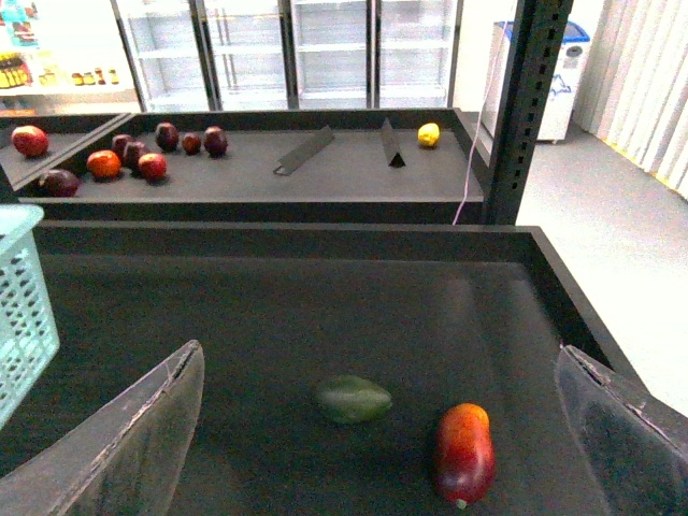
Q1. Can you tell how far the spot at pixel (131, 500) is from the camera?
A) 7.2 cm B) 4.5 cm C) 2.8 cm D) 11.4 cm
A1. A

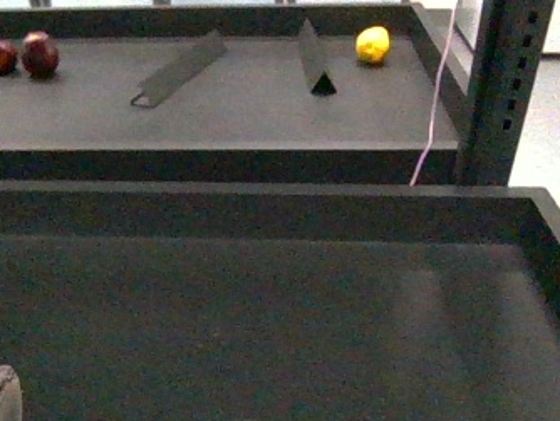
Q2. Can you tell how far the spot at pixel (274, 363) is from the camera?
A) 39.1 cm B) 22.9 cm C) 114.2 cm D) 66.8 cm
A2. D

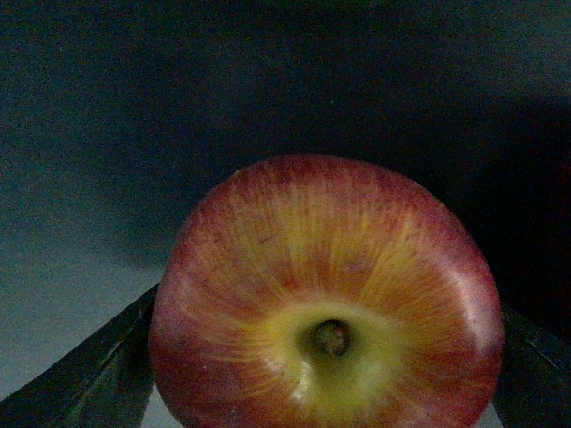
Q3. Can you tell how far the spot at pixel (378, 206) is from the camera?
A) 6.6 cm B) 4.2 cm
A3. A

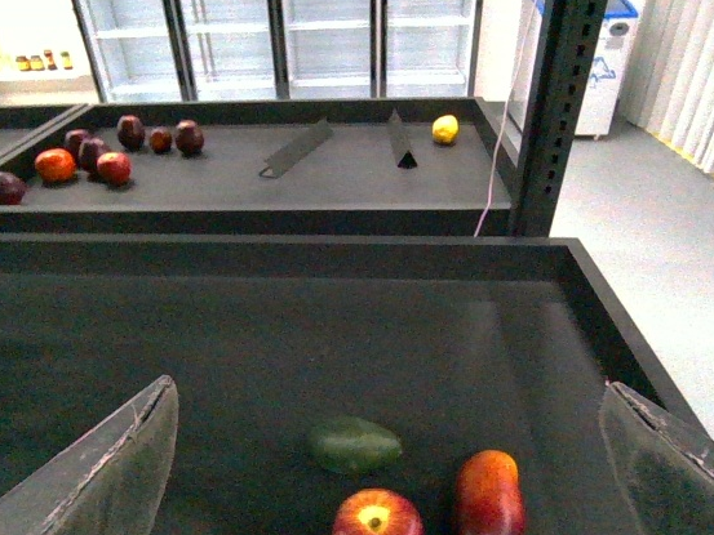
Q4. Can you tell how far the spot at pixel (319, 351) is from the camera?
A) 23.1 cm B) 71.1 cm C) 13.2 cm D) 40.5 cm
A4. B

